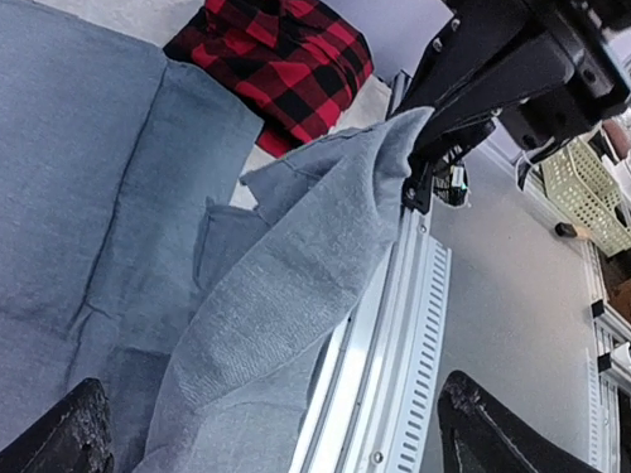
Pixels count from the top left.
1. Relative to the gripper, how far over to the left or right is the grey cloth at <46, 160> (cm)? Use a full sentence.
To line the gripper up with the grey cloth at <46, 160>, it needs to move 18.0 cm left.
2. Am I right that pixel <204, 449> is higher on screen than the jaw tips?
No.
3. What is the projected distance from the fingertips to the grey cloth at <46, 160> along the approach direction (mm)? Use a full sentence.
Moving straight along its axis, the tool tip reaches the level of the grey cloth at <46, 160> after 245 mm.
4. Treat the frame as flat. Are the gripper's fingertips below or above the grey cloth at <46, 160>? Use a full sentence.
In the frame, the gripper's fingertips are below the grey cloth at <46, 160>.
